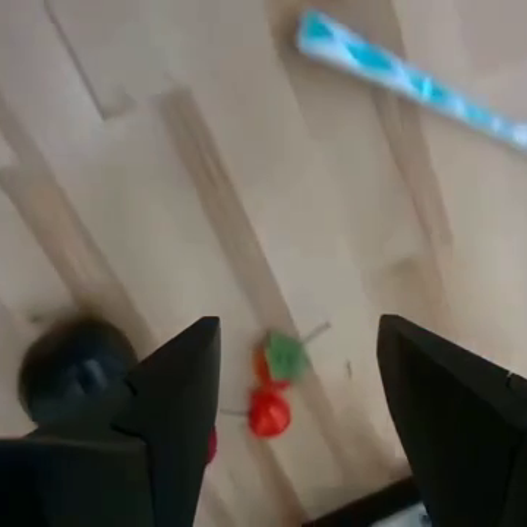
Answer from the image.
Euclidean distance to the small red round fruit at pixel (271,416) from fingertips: 6.9 in
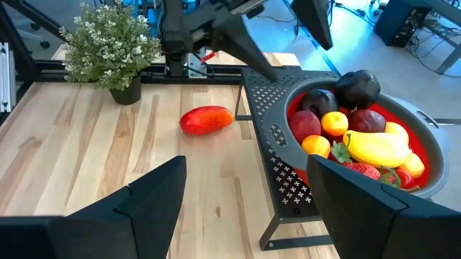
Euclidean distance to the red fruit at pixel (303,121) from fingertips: 7.4 in
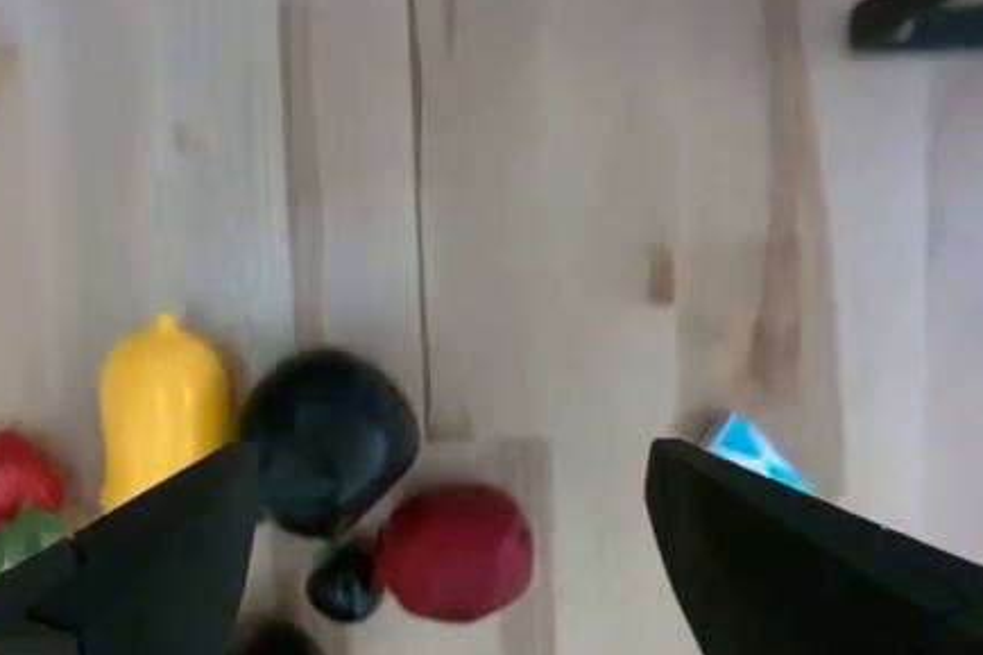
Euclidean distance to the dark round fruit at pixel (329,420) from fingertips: 4.0 in
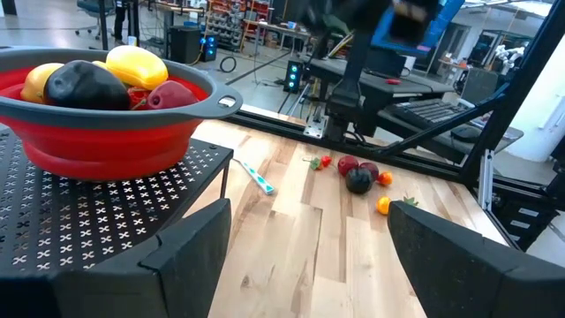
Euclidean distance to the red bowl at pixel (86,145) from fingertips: 6.8 in
